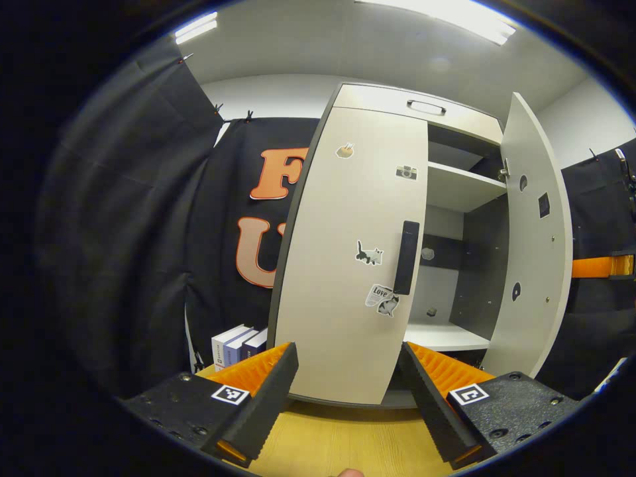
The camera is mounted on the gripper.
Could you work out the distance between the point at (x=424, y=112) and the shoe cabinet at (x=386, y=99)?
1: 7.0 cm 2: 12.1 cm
2
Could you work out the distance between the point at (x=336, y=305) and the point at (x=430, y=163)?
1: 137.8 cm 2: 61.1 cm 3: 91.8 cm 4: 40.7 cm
4
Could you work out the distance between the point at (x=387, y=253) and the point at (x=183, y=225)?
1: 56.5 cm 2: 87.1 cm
2
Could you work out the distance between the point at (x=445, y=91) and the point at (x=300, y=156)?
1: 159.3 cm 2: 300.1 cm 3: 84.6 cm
1
